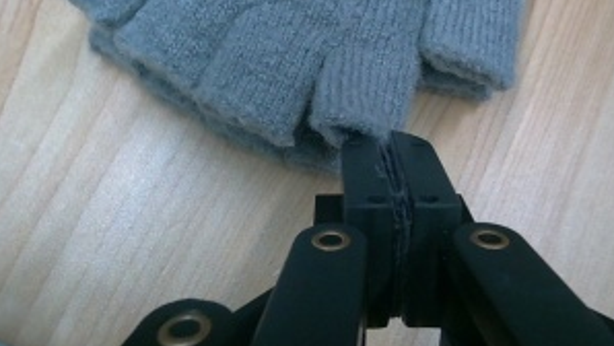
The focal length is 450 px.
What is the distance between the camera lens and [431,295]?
0.079 meters

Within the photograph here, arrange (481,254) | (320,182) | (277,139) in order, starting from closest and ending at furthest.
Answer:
(481,254)
(277,139)
(320,182)

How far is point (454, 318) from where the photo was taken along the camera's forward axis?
0.242 feet

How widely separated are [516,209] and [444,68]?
0.153 feet

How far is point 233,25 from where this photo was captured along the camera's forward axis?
0.359ft

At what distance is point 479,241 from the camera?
0.071m

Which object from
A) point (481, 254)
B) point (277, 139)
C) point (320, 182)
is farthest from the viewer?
point (320, 182)

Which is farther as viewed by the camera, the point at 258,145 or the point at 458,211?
the point at 258,145

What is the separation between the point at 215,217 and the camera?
0.423 ft

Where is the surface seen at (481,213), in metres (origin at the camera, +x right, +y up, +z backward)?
(0.051, -0.012, -0.126)

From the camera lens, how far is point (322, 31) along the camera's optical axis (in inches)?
4.30

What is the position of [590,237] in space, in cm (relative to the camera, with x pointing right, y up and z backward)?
(8.3, -1.9, -12.3)

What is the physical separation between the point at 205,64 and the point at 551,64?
109 mm

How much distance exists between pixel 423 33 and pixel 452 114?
0.031 metres

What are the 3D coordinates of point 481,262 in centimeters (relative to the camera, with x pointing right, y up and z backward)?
(2.6, -1.4, -6.5)

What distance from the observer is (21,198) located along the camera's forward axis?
0.132 meters

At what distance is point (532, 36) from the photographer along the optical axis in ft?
0.467

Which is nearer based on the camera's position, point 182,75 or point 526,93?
point 182,75

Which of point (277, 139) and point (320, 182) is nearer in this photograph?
point (277, 139)

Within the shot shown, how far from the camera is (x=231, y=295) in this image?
123 millimetres

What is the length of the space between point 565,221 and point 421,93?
5.8 centimetres

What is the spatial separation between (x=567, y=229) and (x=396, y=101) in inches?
2.62

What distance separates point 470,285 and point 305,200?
0.227ft
